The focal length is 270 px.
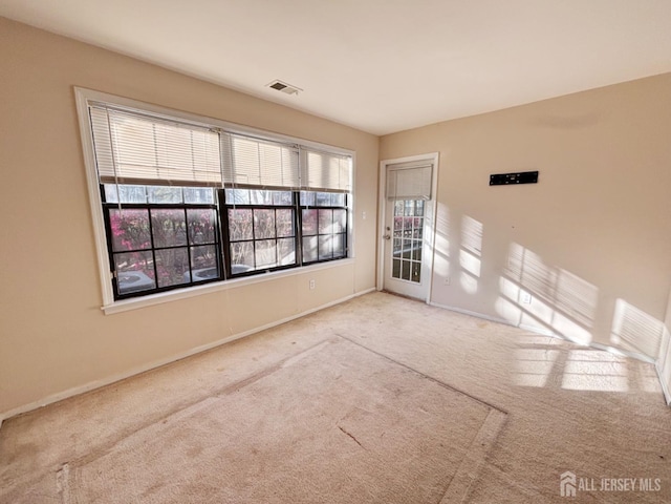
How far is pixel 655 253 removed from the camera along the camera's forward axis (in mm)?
2404

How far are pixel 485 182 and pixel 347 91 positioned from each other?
1963 millimetres

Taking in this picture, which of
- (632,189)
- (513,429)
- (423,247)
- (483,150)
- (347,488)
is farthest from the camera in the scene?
(423,247)

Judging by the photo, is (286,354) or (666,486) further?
(286,354)

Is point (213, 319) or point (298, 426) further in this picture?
point (213, 319)

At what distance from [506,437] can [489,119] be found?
320 cm

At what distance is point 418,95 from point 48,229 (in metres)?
3.28

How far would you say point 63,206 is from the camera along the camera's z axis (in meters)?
1.89

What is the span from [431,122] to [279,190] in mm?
2252

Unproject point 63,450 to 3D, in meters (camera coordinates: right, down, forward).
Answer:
(-1.57, 1.14, 1.56)

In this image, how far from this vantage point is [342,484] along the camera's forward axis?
1363mm

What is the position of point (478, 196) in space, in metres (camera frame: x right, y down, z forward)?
(1.78, -0.69, 3.37)

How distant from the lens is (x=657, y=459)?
1.50 metres

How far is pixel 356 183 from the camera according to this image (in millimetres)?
4012

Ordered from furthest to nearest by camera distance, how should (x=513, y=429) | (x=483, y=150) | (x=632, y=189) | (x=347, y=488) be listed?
(x=483, y=150), (x=632, y=189), (x=513, y=429), (x=347, y=488)

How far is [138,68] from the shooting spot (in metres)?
2.11

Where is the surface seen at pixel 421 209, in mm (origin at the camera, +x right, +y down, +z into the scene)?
(1271, -624, 3975)

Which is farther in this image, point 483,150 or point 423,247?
point 423,247

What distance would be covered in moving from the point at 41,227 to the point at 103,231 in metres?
0.32

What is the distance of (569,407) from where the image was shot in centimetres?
190

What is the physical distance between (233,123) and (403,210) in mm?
2656

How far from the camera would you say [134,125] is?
2117 millimetres

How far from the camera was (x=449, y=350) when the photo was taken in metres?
2.68
